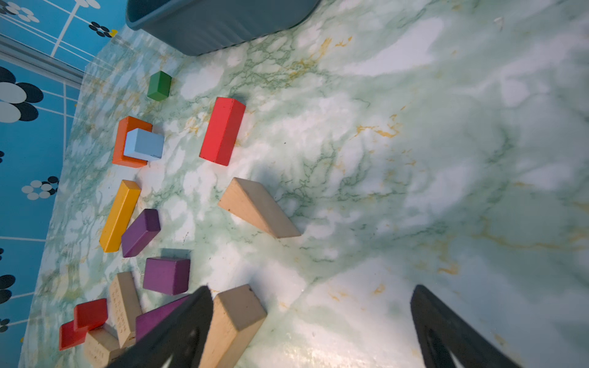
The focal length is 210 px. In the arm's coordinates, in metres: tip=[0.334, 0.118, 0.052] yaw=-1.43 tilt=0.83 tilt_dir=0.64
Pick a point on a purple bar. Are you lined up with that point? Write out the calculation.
Purple bar: pixel (148, 320)
Where the gripper would land, going straight down: (339, 279)
Gap right in the picture ≈ -0.182 m
Gap up in the picture ≈ -0.047 m
Picture right, in the arm's axes = (cos(yaw), sin(yaw)) = (cos(-1.43), sin(-1.43)) = (0.140, -0.990)
Picture up, in the arm's axes = (-sin(yaw), cos(yaw)) = (0.990, 0.140)
Move = gap right × picture right + gap up × picture up = -0.182 × (0.140, -0.990) + (-0.047) × (0.990, 0.140) = (-0.072, 0.174) m
Target = tip + move = (0.334, 0.118) + (-0.072, 0.174) = (0.262, 0.292) m
Distance to move = √((-0.072)² + 0.174²) = 0.188 m
Lined up (within 0.02 m)? 0.188 ≥ 0.02, so no
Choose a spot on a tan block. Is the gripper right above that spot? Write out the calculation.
Tan block: pixel (123, 293)
Where the gripper would land, going straight down: (339, 279)
Gap right in the picture ≈ -0.260 m
Gap up in the picture ≈ -0.037 m
Picture right, in the arm's axes = (cos(yaw), sin(yaw)) = (cos(-1.43), sin(-1.43)) = (0.140, -0.990)
Picture up, in the arm's axes = (-sin(yaw), cos(yaw)) = (0.990, 0.140)
Move = gap right × picture right + gap up × picture up = -0.260 × (0.140, -0.990) + (-0.037) × (0.990, 0.140) = (-0.073, 0.252) m
Target = tip + move = (0.334, 0.118) + (-0.073, 0.252) = (0.261, 0.370) m
Distance to move = √((-0.073)² + 0.252²) = 0.262 m
Lined up (within 0.02 m)? 0.262 ≥ 0.02, so no
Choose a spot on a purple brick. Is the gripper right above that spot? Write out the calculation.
Purple brick: pixel (142, 231)
Where the gripper would land, going straight down: (339, 279)
Gap right in the picture ≈ -0.233 m
Gap up in the picture ≈ 0.028 m
Picture right, in the arm's axes = (cos(yaw), sin(yaw)) = (cos(-1.43), sin(-1.43)) = (0.140, -0.990)
Picture up, in the arm's axes = (-sin(yaw), cos(yaw)) = (0.990, 0.140)
Move = gap right × picture right + gap up × picture up = -0.233 × (0.140, -0.990) + 0.028 × (0.990, 0.140) = (-0.005, 0.235) m
Target = tip + move = (0.334, 0.118) + (-0.005, 0.235) = (0.329, 0.353) m
Distance to move = √((-0.005)² + 0.235²) = 0.235 m
Lined up (within 0.02 m)? 0.235 ≥ 0.02, so no
